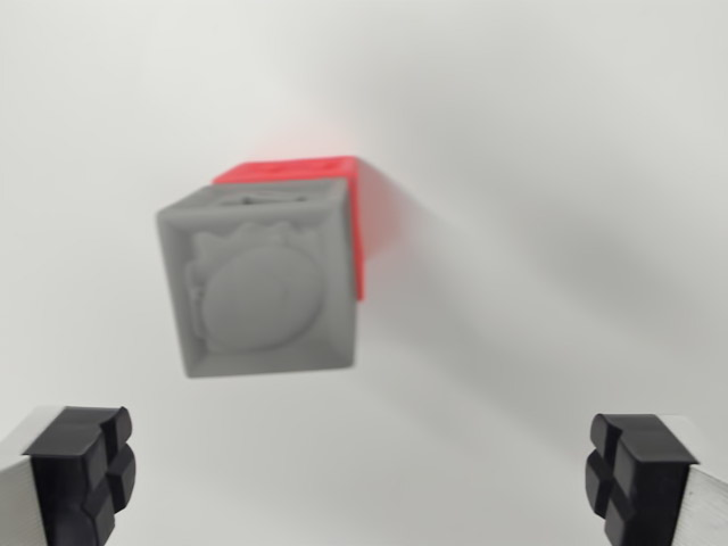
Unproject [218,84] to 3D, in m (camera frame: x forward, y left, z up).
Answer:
(0.260, 0.069, 0.086)

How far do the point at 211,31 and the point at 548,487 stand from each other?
11.33 inches

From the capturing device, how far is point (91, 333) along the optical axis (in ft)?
0.96

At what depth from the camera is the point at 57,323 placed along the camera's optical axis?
0.953 ft

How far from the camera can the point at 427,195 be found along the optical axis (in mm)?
274

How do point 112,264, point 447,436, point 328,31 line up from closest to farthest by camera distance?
point 328,31, point 112,264, point 447,436

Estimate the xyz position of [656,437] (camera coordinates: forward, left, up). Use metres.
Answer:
(0.099, -0.048, -0.028)

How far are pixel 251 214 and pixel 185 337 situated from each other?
0.04 meters

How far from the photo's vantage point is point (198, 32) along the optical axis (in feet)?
0.83

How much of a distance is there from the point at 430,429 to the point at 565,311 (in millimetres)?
94

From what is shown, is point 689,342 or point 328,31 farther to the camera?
point 689,342

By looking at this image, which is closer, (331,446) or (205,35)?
(205,35)

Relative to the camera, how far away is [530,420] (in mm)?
308

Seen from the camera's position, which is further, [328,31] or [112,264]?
[112,264]

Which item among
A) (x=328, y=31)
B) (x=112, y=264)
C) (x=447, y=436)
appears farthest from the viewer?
(x=447, y=436)

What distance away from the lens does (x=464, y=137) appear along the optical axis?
0.876 feet

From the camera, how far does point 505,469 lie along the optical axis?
1.037 feet

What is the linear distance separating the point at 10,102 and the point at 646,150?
0.957 ft

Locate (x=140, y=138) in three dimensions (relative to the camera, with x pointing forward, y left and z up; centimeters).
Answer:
(26.6, 10.6, 6.3)

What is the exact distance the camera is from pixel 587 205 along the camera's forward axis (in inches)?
10.88

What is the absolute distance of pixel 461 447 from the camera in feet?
1.02

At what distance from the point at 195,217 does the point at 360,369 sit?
151 millimetres

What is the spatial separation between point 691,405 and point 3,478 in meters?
0.32
